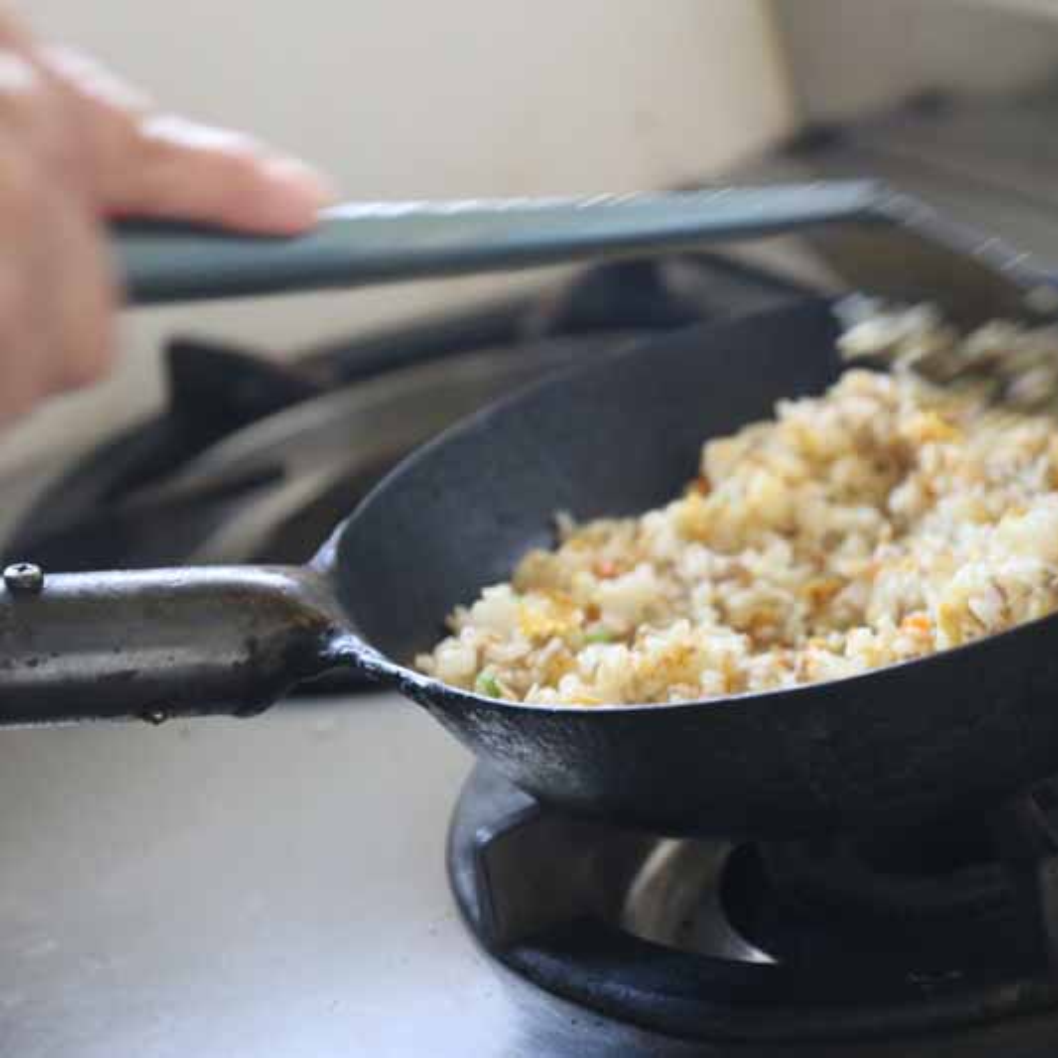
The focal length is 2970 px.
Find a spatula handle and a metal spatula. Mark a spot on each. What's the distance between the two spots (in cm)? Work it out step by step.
Spatula handle: pixel (467, 241), depth ≈ 73.6 cm
Metal spatula: pixel (671, 221), depth ≈ 78.0 cm
Gap across the image ≈ 5.0 cm
Depth gap = 78.0 − 73.6 = 4.4 cm
Distance = √(gap across the image² + depth gap²) = √(5.0² + 4.4²) = 6.7 cm
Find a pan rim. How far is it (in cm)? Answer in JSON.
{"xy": [794, 691], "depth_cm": 66.9}
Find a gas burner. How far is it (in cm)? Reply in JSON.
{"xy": [981, 870], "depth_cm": 76.6}
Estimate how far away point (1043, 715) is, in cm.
69.6
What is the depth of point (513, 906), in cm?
76.4
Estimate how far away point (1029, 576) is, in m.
0.735
